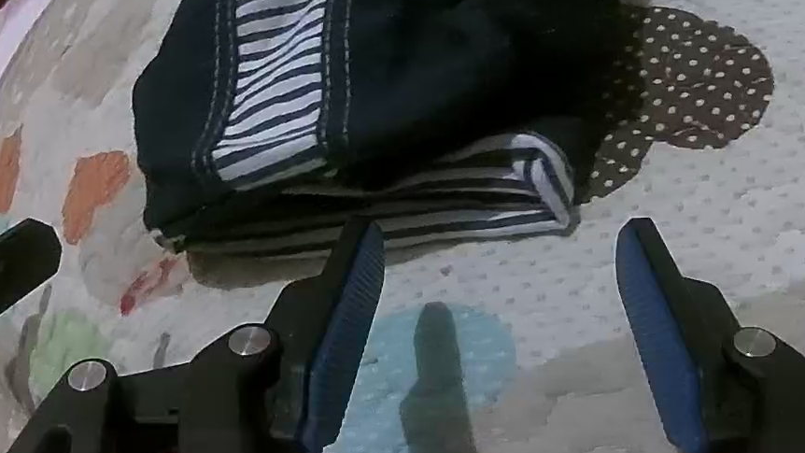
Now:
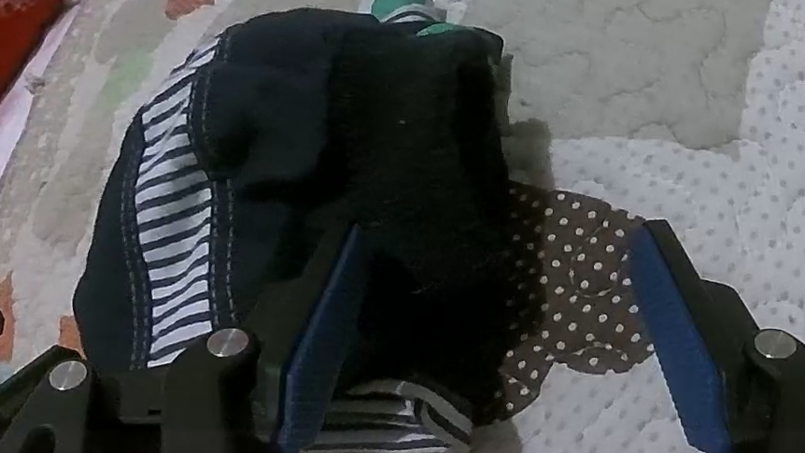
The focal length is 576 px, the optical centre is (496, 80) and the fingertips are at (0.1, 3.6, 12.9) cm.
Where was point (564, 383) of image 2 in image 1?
[664, 158]
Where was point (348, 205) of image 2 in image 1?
out of view
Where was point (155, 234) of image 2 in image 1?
[258, 6]
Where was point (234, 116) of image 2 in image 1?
out of view
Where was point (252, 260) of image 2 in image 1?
[366, 24]
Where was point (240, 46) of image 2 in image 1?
out of view
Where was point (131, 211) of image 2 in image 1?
out of view
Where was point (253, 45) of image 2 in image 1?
out of view
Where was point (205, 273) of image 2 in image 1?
[315, 33]
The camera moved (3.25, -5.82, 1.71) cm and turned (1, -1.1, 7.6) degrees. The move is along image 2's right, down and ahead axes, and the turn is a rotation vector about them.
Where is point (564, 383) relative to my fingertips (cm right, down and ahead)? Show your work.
Same point in image 1: (664, 158)
Lens distortion: too large to triangulate
Depth ≈ 12.8 cm
Right of the camera ≈ 1.7 cm
Down from the camera ≈ 7.5 cm
From the fingertips = (right, down, depth) - fingertips = (1.7, 7.5, 12.8) - (0.1, 3.6, 12.9) = (1.6, 3.9, -0.1) cm
Between the fingers? no
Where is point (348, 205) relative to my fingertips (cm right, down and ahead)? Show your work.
Same point in image 1: out of view, so can't triangulate
Depth ≈ 13.5 cm
Right of the camera ≈ -3.6 cm
Down from the camera ≈ 3.1 cm
From the fingertips = (right, down, depth) - fingertips = (-3.6, 3.1, 13.5) - (0.1, 3.6, 12.9) = (-3.7, -0.5, 0.6) cm
Between the fingers? maybe
